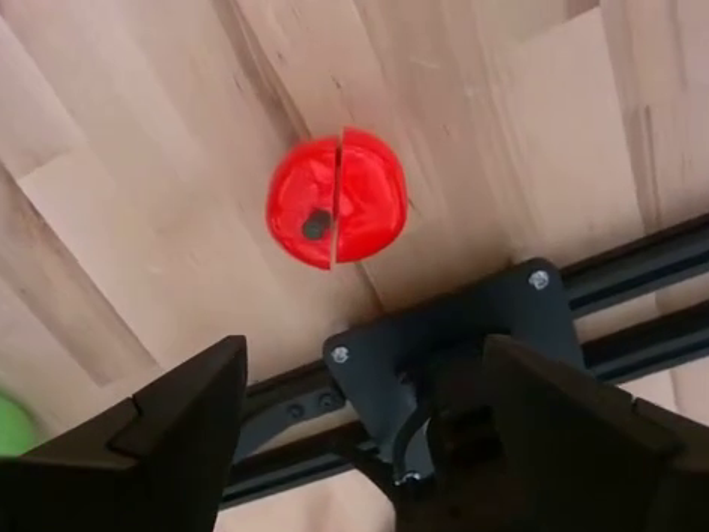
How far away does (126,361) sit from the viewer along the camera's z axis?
287 millimetres

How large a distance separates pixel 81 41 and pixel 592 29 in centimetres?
22.4

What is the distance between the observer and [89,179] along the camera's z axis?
0.24 metres

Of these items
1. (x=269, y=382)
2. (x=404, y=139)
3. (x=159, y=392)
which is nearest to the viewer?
(x=159, y=392)

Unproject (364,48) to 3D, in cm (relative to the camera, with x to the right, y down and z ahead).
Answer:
(0.4, -9.6, 21.7)

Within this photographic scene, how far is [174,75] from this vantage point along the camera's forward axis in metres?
0.22

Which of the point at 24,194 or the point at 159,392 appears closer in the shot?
the point at 159,392

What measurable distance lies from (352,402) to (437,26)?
190 mm

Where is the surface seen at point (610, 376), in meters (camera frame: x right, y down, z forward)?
(0.143, 0.062, 0.279)

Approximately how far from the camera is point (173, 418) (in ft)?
0.21

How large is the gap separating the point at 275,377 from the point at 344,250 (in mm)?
130

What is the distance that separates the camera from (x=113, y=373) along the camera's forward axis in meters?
0.29

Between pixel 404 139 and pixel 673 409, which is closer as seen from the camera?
pixel 404 139

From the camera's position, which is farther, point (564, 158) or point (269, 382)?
point (269, 382)

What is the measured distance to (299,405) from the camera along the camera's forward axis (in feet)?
0.90

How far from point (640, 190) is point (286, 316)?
19.5 centimetres

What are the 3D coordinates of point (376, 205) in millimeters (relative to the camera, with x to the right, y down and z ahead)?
(8, -24, 192)

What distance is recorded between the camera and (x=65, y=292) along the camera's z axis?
0.26 m

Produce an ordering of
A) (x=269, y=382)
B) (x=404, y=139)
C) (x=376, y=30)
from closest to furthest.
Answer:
(x=376, y=30) < (x=404, y=139) < (x=269, y=382)

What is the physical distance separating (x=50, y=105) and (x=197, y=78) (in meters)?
0.07

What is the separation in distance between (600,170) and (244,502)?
0.28 meters

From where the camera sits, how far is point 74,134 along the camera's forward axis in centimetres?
22.7

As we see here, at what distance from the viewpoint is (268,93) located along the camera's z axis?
22.3cm
